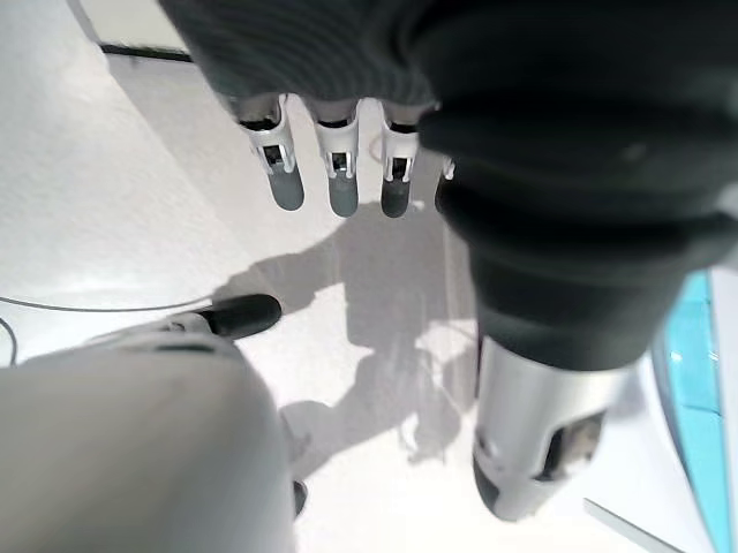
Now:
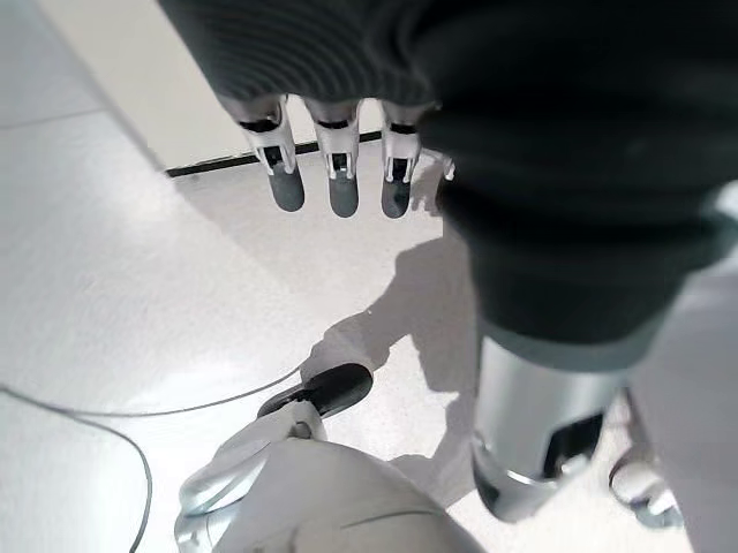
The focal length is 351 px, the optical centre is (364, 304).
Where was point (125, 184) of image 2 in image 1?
[50, 48]
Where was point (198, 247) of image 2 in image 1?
[122, 141]
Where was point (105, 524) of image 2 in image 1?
out of view
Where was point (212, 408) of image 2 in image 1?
[104, 316]
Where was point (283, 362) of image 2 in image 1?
[193, 288]
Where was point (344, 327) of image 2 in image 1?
[267, 266]
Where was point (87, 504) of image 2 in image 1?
out of view
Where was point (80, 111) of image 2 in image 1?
out of view
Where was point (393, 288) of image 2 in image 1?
[327, 241]
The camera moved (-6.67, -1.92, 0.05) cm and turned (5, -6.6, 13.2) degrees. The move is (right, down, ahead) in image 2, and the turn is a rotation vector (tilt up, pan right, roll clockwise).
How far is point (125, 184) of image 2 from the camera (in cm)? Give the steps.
In image 1: (50, 48)
Lens distortion: small
Corrected for the turn = (50, 48) rotated by (-5, 6.6, -13.2) degrees = (89, 174)
Parallax in x = 89 - 125 = -36 px
Pixels from centre = 89 - 364 = -275 px
Depth = (focal length * move right - pixels from centre * move ahead) / parallax = (351 * (-6.67) - (-275) * 0.05) / (-36) = (-2341.17 - (-13.75)) / (-36) = -2327.42 / (-36) = 64.7 cm
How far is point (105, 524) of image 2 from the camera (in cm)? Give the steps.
In image 1: out of view, so can't triangulate
Depth by eye ≈ 54.7 cm
